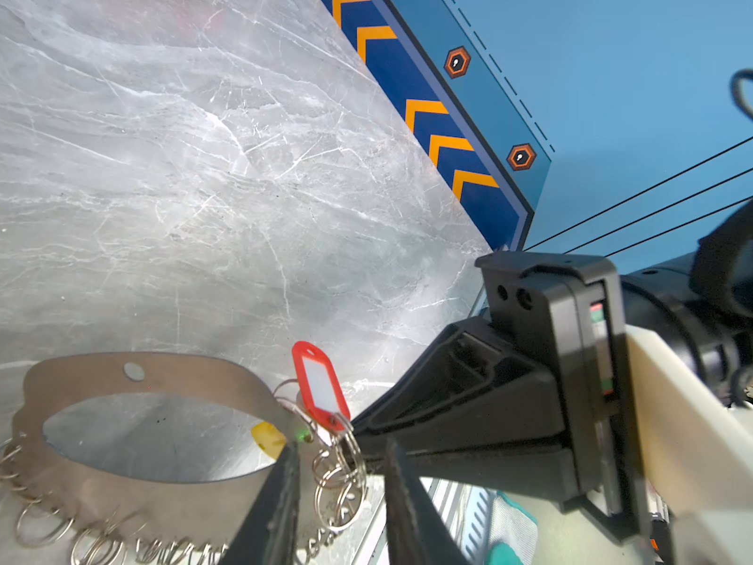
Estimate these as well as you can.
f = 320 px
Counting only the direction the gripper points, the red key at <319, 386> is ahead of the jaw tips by 40 millimetres.
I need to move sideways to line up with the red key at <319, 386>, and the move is 9 millimetres to the left.
